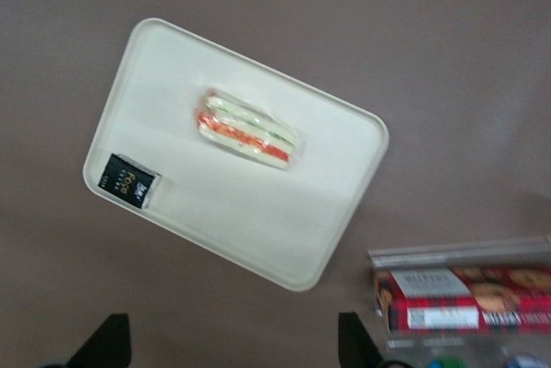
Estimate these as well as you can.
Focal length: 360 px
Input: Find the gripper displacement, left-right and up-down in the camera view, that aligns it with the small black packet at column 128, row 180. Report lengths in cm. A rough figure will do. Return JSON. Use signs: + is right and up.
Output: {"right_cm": -18, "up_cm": 3}
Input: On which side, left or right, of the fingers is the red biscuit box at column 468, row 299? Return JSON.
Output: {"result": "right"}
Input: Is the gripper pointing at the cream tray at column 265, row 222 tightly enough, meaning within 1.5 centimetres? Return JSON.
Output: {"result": false}
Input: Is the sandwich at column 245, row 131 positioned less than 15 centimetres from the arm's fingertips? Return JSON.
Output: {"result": false}
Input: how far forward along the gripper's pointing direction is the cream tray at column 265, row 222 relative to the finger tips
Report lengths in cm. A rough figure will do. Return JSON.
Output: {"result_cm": 35}
